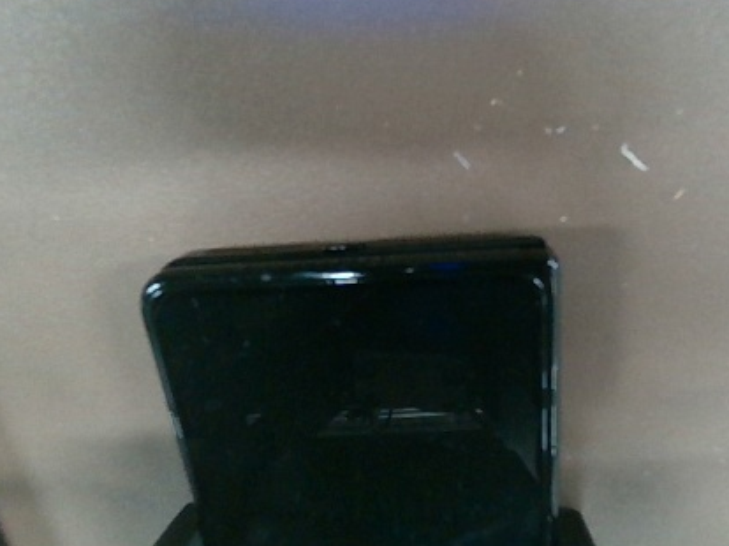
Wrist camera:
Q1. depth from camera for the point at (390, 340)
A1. Seen from the camera, the point at (390, 340) lies at a depth of 11.7 centimeters.

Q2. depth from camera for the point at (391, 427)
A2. Seen from the camera, the point at (391, 427) lies at a depth of 12.4 centimeters.

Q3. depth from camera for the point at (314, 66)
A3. Seen from the camera, the point at (314, 66) lies at a depth of 11.3 centimeters.

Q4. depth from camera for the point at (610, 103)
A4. Seen from the camera, the point at (610, 103) lies at a depth of 10.8 centimeters.

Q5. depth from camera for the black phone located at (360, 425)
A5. Seen from the camera, the black phone located at (360, 425) lies at a depth of 12.5 centimeters.

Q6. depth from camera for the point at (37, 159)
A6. Seen from the camera, the point at (37, 159) lies at a depth of 12.5 centimeters.

